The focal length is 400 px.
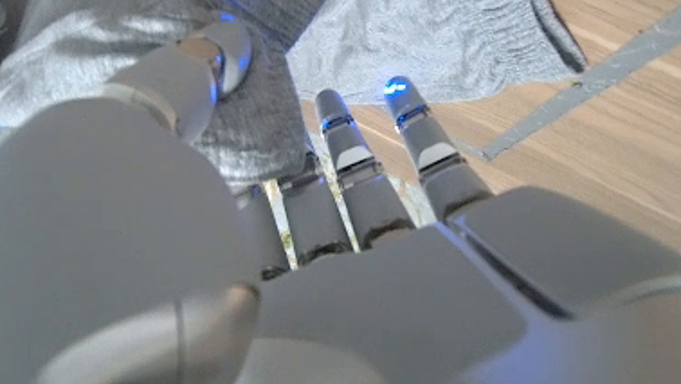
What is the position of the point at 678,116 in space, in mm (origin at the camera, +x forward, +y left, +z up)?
(310, -227, 49)

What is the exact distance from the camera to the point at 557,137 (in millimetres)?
405

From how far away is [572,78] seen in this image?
31.8 cm

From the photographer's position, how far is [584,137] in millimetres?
386

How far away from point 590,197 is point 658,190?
78 mm

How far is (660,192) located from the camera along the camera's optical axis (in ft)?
1.346

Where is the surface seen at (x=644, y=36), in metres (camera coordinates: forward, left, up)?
(0.261, -0.175, 0.085)

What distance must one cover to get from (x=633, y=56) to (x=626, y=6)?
42 mm

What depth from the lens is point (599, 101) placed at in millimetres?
331

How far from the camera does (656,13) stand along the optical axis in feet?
0.794

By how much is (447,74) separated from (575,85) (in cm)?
9.3

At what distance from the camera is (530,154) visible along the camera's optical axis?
0.456 metres

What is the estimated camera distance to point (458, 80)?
1.051ft

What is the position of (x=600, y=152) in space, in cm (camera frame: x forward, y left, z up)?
(39.3, -22.5, 3.4)

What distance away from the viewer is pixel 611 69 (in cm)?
29.5

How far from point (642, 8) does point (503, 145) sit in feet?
0.757
